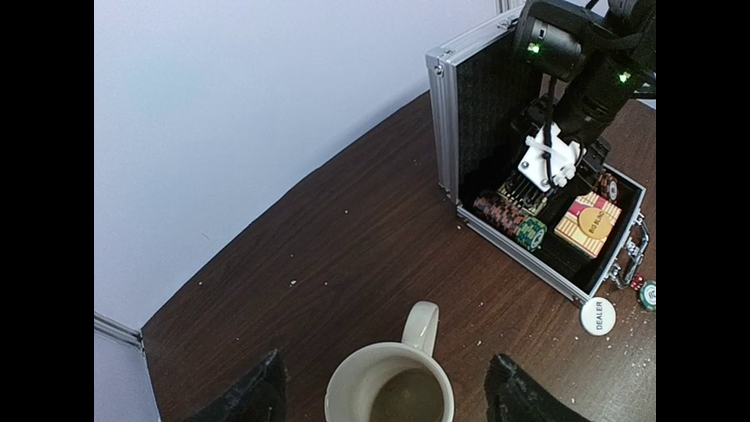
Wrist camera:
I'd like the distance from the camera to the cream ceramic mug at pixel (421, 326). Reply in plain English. The cream ceramic mug at pixel (421, 326) has a depth from the camera of 22 cm.
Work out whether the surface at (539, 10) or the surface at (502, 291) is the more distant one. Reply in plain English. Out of the surface at (539, 10) and the surface at (502, 291), the one further from the camera is the surface at (502, 291).
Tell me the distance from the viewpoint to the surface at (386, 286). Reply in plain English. Looking through the camera, the surface at (386, 286) is about 38 cm away.
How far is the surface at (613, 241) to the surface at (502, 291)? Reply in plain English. distance from the surface at (613, 241) to the surface at (502, 291) is roughly 16 cm
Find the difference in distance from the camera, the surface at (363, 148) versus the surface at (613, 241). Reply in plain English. The depth of the surface at (363, 148) exceeds that of the surface at (613, 241) by 26 cm.
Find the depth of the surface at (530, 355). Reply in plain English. Relative to the camera, the surface at (530, 355) sits at a depth of 28 cm.
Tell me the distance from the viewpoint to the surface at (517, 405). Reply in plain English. The estimated depth of the surface at (517, 405) from the camera is 7 cm.
